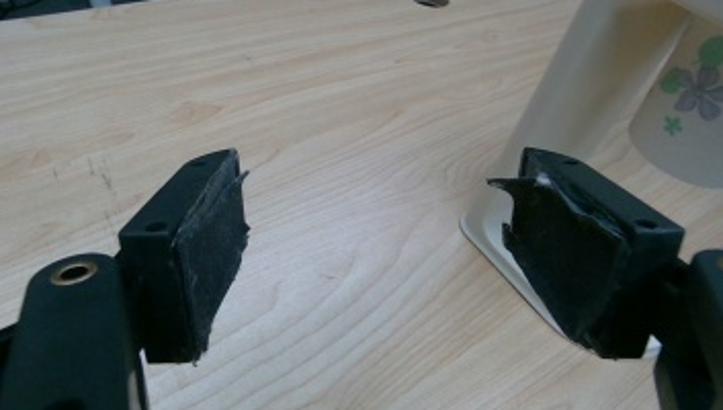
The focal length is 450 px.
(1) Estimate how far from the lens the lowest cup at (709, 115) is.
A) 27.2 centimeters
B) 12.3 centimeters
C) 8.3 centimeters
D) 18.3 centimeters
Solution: D) 18.3 centimeters
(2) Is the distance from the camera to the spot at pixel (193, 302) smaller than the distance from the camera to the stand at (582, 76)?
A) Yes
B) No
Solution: A) Yes
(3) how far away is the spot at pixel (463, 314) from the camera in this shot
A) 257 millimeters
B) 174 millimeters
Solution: A) 257 millimeters
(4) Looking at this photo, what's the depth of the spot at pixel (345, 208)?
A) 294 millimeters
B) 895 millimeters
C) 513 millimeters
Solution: A) 294 millimeters
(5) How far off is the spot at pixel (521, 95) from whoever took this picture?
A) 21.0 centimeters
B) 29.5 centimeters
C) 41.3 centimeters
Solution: C) 41.3 centimeters
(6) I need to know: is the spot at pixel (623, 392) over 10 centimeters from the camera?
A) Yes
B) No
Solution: A) Yes
